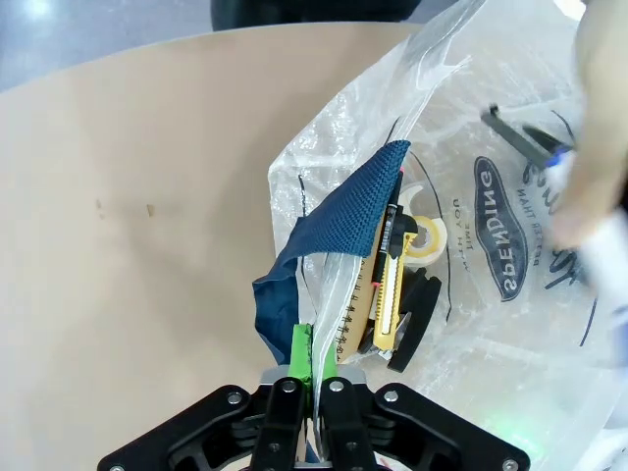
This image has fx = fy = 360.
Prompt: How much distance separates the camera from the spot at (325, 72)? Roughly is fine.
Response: It's roughly 40 cm from the lens.

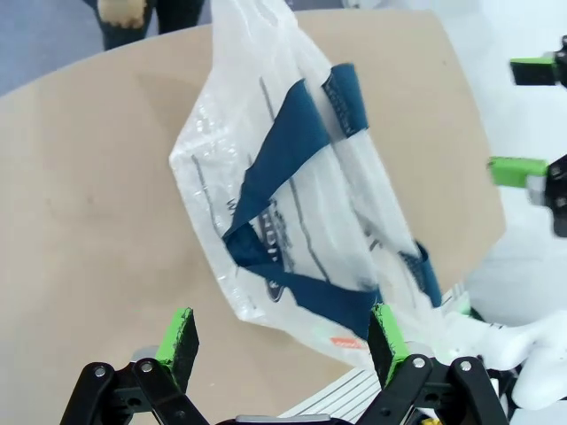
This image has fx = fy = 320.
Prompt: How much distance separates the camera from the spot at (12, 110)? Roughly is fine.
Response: It's roughly 30 cm from the lens.

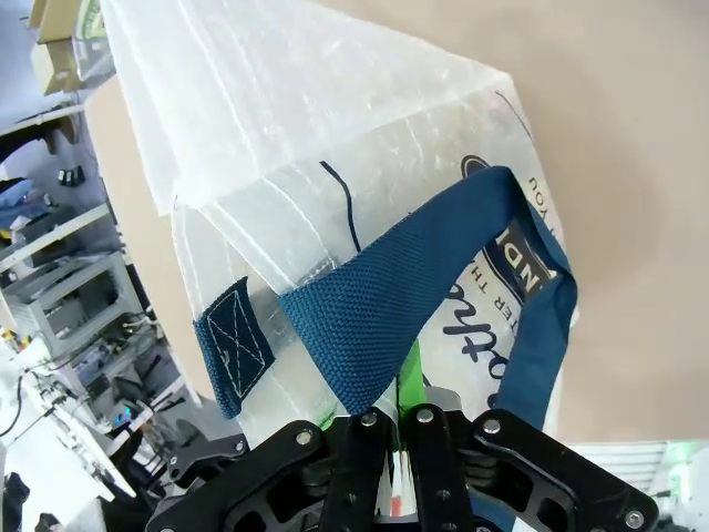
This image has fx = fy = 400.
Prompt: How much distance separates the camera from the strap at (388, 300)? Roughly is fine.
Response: It's roughly 11 cm from the lens.

